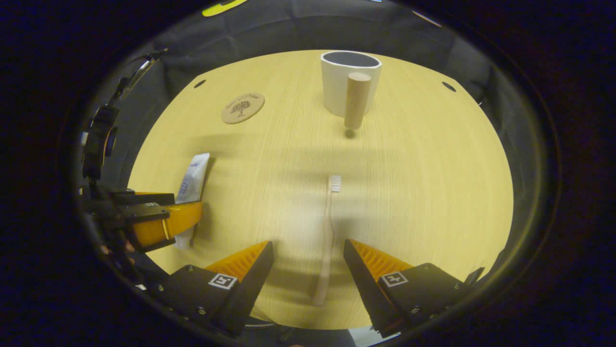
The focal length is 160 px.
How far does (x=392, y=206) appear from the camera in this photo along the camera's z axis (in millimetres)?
161

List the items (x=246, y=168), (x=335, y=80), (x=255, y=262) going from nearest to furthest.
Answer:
(x=255, y=262) < (x=335, y=80) < (x=246, y=168)

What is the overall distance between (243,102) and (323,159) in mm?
206

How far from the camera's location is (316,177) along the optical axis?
0.18 meters

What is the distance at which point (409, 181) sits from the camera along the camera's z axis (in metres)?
0.17

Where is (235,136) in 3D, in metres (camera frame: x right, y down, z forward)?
(-0.119, -0.075, 0.221)

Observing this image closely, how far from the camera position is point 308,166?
0.625 ft

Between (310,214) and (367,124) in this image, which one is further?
(367,124)

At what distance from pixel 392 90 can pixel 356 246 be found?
308 millimetres

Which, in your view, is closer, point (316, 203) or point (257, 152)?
point (316, 203)

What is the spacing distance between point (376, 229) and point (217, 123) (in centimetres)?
32.2

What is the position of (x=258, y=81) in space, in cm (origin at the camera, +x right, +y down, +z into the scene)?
(-11.6, -25.1, 27.4)

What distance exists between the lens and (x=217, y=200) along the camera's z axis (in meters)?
0.19

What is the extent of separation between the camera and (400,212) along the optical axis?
0.16 metres

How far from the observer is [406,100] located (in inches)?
8.36

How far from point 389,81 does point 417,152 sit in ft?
0.67

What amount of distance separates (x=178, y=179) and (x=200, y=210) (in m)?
0.11

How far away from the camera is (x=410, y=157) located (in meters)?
0.18

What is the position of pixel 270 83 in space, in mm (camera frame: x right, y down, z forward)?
(-81, -229, 264)

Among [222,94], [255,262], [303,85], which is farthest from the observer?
[222,94]

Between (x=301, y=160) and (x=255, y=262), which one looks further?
(x=301, y=160)

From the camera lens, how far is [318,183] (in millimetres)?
181

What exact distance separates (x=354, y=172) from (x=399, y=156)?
0.231ft
